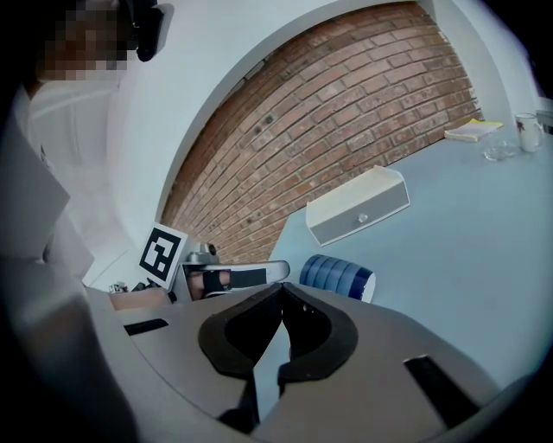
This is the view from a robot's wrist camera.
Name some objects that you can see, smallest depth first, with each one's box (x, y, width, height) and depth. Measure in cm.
1. blue cylindrical container: [300, 254, 76, 49]; 14.7 cm
2. white drawer box: [306, 166, 104, 80]; 23.6 cm

